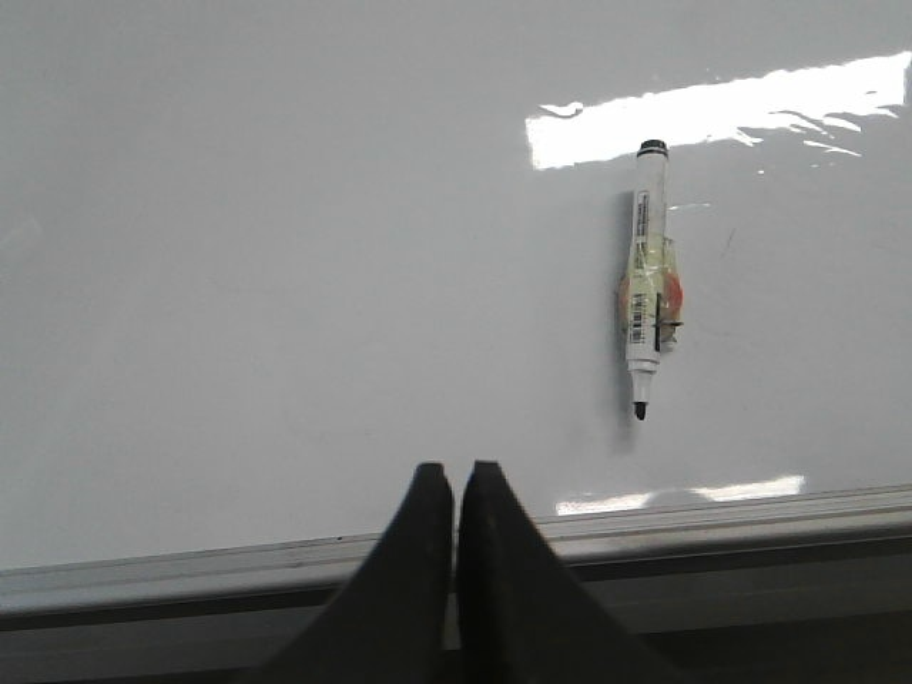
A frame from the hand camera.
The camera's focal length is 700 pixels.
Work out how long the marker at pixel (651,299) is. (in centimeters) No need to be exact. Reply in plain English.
Taking its longest dimension, the marker at pixel (651,299) measures about 14 cm.
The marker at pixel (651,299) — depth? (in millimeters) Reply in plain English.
In this image, the depth of the marker at pixel (651,299) is roughly 325 mm.
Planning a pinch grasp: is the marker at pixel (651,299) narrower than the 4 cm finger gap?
Yep
